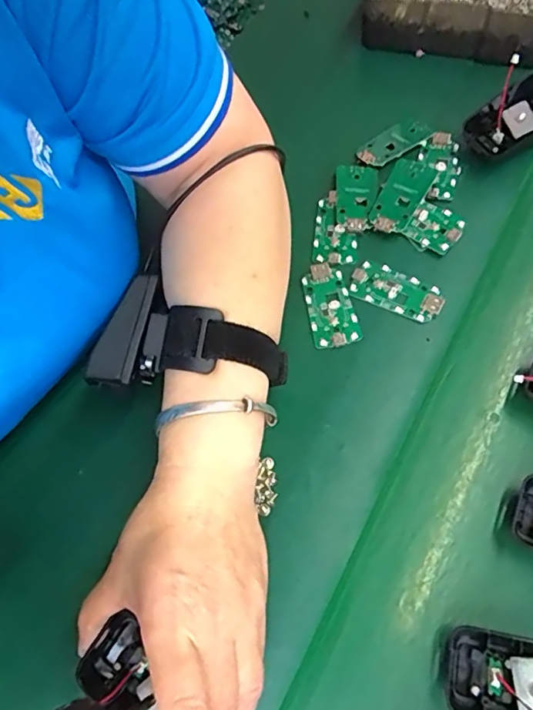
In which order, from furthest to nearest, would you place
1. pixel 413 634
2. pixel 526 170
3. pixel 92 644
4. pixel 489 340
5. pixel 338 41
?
pixel 338 41
pixel 526 170
pixel 489 340
pixel 413 634
pixel 92 644

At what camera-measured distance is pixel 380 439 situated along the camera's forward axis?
32.8cm

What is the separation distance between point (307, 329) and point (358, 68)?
0.284m

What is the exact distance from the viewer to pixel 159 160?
0.943 ft

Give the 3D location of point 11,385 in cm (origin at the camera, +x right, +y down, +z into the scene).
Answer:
(-14.1, 1.7, 28.7)

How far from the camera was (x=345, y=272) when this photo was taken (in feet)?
1.230

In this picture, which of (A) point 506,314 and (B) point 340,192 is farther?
(B) point 340,192

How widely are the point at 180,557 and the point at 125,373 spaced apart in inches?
4.10

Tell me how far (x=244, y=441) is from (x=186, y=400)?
3.7 centimetres

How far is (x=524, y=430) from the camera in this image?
33.4 centimetres

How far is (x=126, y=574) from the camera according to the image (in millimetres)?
244

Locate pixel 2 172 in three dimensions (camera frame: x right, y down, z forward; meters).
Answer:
(-0.114, -0.079, 0.224)

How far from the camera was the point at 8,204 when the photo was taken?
9.23 inches

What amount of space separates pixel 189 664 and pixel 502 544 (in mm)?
198

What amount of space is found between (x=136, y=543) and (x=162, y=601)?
33 mm

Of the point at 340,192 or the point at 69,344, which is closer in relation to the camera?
the point at 69,344

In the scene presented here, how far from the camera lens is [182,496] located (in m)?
0.249

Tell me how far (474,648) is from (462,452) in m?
0.108

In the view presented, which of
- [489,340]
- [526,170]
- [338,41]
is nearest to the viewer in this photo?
[489,340]

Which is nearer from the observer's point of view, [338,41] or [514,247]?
[514,247]

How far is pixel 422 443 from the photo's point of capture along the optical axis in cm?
32.9

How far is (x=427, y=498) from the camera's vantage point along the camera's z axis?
315 millimetres

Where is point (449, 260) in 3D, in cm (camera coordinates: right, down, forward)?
(13.3, -6.9, 37.7)
